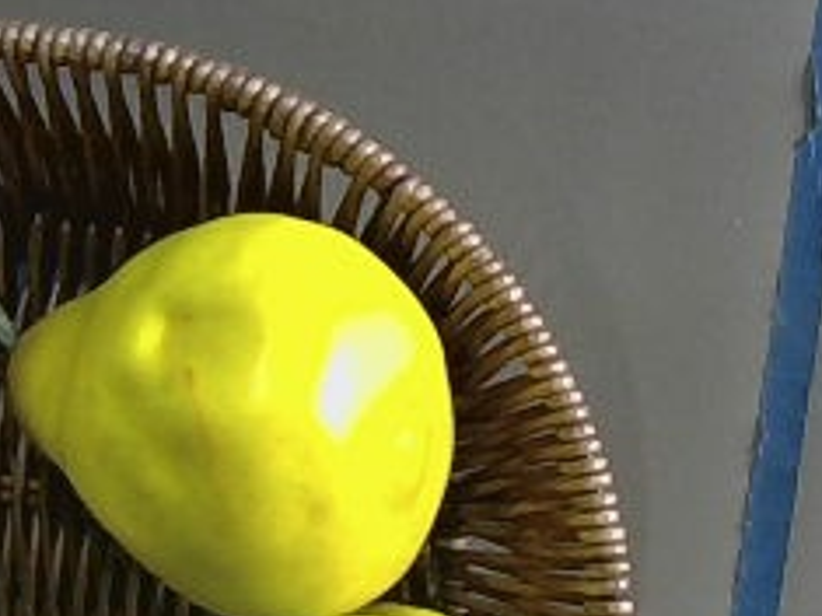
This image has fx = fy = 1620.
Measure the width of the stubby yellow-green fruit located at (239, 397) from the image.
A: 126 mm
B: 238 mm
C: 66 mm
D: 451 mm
C
